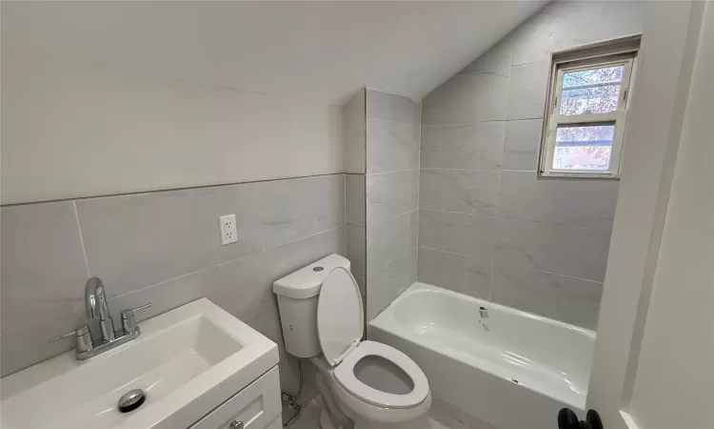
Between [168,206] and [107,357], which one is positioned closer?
[107,357]

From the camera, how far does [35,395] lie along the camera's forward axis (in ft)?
2.58

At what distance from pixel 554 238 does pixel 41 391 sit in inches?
90.8

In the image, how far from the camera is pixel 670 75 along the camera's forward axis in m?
0.43

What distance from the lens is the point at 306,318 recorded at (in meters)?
1.46

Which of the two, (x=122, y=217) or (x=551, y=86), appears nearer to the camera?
(x=122, y=217)

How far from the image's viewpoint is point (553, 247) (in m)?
1.82

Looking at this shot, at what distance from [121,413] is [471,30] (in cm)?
211

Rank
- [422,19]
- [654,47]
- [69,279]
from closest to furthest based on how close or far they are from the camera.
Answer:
1. [654,47]
2. [69,279]
3. [422,19]

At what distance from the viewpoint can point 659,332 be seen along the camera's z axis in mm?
429

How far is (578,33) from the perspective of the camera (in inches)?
61.9

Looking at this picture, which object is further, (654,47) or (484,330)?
(484,330)

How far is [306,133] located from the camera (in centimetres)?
155

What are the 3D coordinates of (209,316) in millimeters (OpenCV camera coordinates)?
(-549, 382, 1108)

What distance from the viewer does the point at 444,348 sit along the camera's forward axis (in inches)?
68.4

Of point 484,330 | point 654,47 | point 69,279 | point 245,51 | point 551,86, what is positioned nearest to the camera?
point 654,47

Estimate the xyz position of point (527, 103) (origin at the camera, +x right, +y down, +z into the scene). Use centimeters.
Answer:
(101, -66, 176)

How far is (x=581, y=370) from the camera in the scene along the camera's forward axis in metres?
1.78

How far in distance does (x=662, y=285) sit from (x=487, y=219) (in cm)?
166

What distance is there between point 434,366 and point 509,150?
1.39 meters

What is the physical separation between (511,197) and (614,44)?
3.02 ft

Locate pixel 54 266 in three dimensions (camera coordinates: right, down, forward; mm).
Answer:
(-880, 151, 865)

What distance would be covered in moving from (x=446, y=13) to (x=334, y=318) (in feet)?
5.08
